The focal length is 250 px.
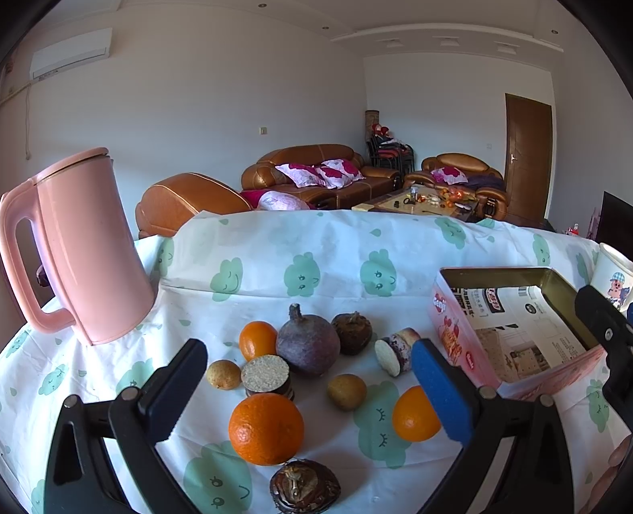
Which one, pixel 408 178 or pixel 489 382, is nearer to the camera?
pixel 489 382

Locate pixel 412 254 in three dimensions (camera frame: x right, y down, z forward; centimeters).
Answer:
(12.2, -0.5, 29.5)

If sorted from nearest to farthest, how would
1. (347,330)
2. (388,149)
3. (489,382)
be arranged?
(489,382) < (347,330) < (388,149)

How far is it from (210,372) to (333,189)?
2445 mm

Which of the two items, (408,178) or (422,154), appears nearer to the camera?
(408,178)

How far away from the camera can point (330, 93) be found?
3.249m

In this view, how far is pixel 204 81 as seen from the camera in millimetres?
1838

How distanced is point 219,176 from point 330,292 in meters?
2.475

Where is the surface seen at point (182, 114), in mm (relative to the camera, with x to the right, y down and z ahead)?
(-1259, -1391, 1814)

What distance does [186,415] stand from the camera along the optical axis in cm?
13.5

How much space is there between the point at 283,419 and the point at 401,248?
0.807 feet

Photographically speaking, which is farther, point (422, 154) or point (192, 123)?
point (422, 154)

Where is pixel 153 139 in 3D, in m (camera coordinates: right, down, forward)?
(-1.453, -1.100, 1.679)

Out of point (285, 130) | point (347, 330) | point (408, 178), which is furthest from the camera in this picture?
point (408, 178)

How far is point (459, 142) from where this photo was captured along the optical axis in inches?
131.43

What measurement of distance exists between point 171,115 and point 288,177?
1373 mm

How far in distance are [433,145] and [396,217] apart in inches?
169.03

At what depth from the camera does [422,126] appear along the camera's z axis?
142.24 inches

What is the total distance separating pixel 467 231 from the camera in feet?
0.993

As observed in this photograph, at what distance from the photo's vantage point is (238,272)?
0.303 metres

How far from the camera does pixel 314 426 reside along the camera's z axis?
0.458 feet

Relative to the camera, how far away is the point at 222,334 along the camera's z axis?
0.222m

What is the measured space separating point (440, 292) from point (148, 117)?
97.61 inches
